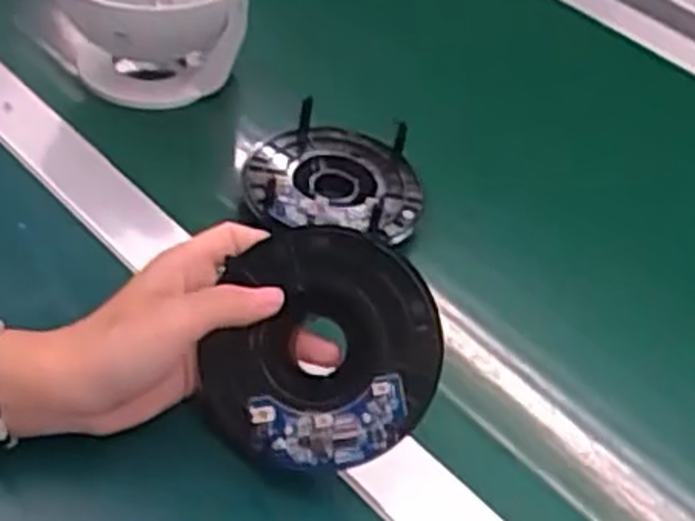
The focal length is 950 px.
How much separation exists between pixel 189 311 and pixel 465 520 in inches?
6.02

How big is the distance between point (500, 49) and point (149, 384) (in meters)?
0.563

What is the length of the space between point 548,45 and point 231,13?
347 mm

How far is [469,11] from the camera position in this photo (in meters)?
0.845

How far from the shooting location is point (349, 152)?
22.01 inches

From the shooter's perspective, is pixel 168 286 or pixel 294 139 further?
pixel 294 139

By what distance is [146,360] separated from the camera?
0.374 meters

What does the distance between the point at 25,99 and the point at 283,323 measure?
0.272 m

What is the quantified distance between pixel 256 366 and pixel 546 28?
0.508 m

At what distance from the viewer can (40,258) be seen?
50.3cm

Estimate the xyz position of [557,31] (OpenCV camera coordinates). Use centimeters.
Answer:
(17.1, -18.7, 79.9)

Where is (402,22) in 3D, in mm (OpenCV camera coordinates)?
(49, -217, 881)

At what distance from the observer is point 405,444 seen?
16.64 inches

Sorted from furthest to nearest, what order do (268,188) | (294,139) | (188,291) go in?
(294,139) > (268,188) > (188,291)

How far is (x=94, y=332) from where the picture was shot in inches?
14.82

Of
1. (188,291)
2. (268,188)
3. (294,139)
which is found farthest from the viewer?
(294,139)

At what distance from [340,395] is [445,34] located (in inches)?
21.48

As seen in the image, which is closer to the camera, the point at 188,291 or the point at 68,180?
the point at 188,291

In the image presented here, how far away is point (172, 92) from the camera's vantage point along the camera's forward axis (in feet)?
1.981

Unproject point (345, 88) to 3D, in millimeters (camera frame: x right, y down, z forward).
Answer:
(-3, -165, 916)

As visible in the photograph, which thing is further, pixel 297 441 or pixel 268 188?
pixel 268 188

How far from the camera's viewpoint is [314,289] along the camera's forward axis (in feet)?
1.348

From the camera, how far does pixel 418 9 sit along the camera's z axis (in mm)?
863
